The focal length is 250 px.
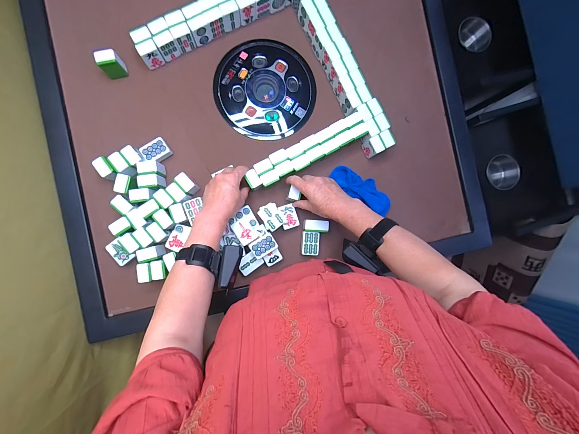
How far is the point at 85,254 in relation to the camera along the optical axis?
52.9cm

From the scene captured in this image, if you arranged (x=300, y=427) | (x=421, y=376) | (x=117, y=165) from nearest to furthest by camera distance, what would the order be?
(x=300, y=427)
(x=421, y=376)
(x=117, y=165)

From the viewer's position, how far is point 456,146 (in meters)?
0.621

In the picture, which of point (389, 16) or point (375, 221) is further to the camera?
point (389, 16)

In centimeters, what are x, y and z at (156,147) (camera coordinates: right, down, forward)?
(-27.9, -14.6, 53.0)

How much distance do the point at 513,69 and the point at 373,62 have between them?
829 millimetres

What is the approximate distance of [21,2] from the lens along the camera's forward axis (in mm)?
520

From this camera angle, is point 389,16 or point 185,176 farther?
point 389,16

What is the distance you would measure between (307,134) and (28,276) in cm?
56.8

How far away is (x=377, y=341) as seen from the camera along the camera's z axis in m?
0.253

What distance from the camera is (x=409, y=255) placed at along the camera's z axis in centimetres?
38.6

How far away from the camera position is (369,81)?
2.047ft

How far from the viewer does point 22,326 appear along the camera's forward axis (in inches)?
15.49

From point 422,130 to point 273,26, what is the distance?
17.07 inches

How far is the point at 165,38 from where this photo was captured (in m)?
0.514

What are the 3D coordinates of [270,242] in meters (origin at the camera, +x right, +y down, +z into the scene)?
(-0.039, 0.053, 0.524)

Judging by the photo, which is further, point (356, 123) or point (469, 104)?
point (469, 104)

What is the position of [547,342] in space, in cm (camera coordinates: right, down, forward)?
(25.7, 12.5, 25.1)

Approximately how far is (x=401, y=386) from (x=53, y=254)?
2.021 feet

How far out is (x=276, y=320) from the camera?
0.920ft

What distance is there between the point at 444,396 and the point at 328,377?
0.299ft

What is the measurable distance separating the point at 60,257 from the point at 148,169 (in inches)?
9.70

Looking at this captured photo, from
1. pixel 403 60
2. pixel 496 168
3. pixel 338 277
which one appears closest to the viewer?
pixel 338 277
